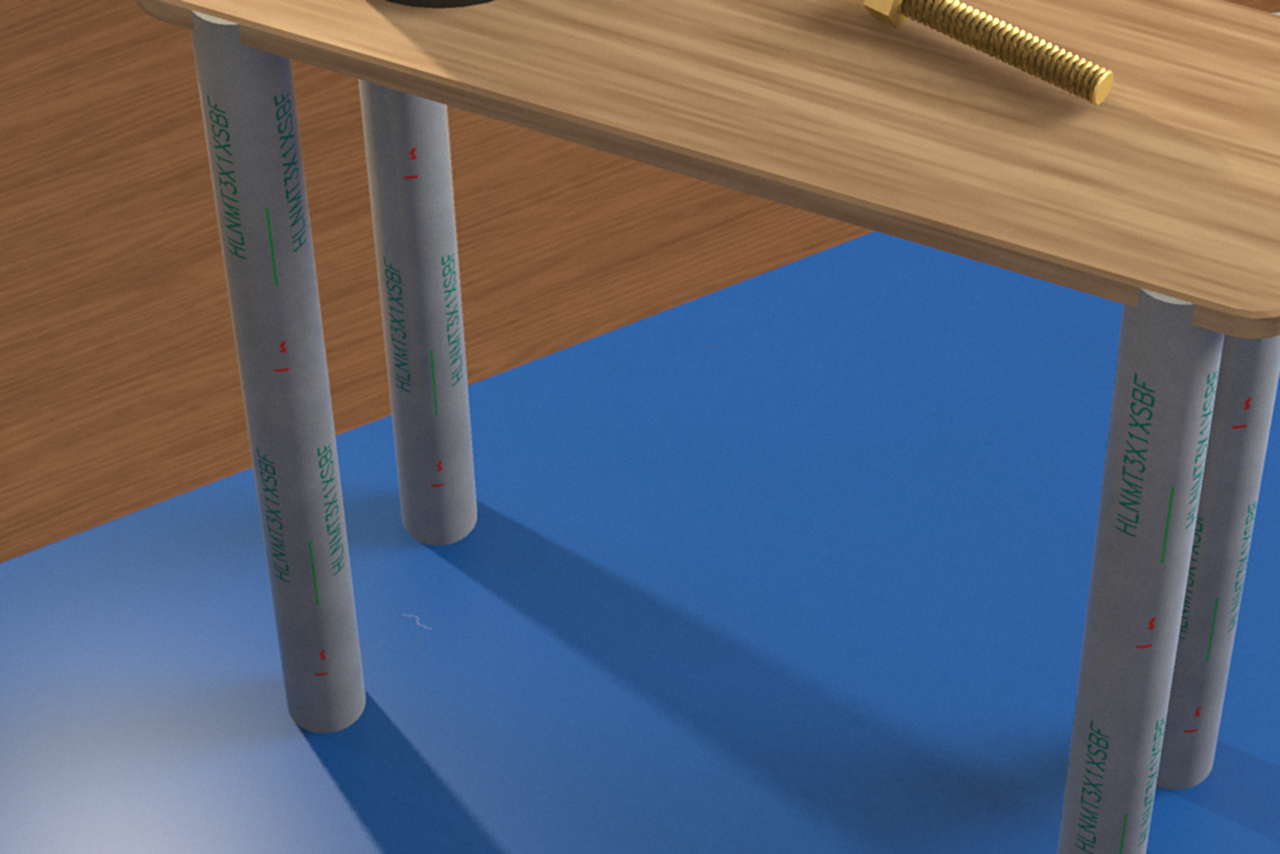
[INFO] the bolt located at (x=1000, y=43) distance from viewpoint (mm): 777
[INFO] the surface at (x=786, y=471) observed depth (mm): 1048
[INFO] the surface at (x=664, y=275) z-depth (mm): 2295
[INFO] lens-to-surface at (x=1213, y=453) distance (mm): 873
